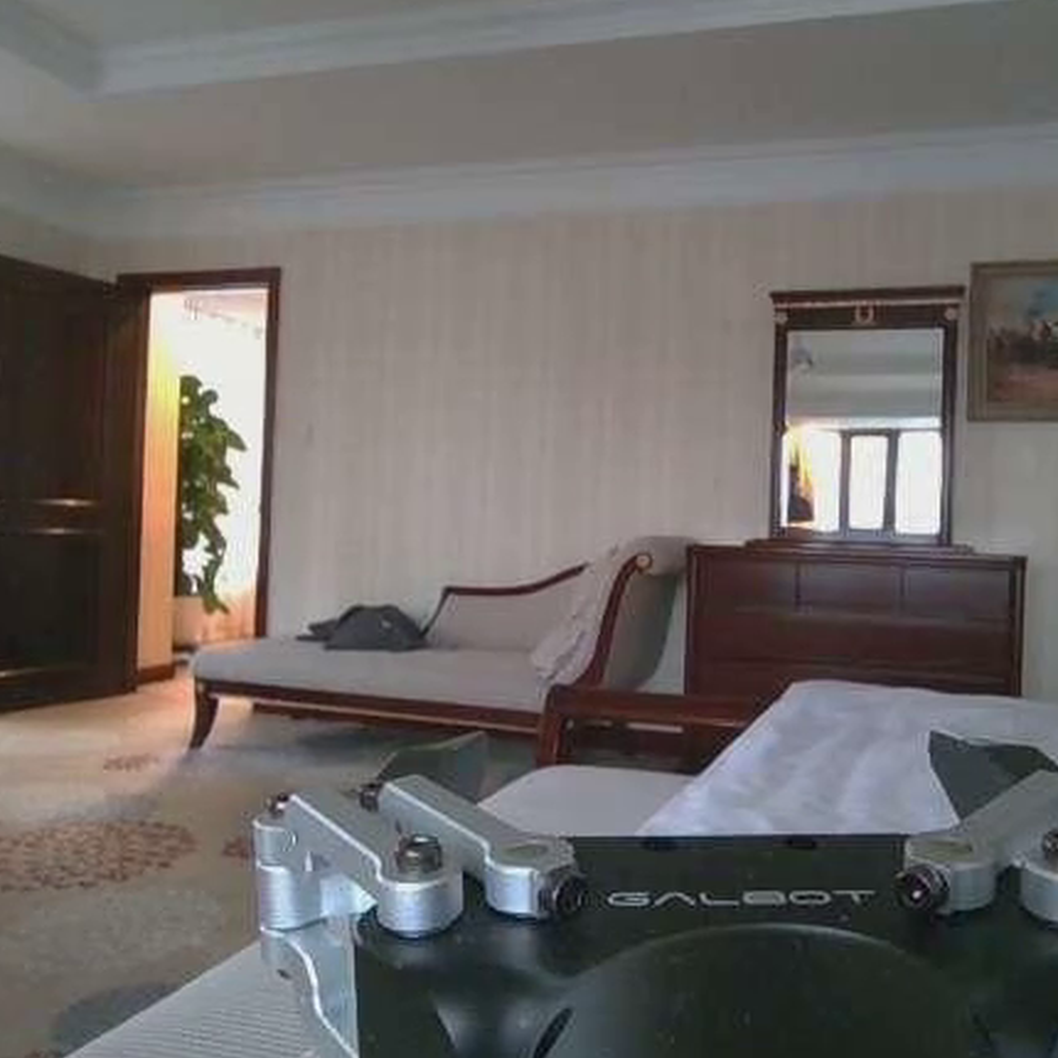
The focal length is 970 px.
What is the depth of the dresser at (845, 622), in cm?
332.2
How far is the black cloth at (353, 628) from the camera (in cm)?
429.1
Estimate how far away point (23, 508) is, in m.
4.237
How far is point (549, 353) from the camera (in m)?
4.149
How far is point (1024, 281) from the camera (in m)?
3.658
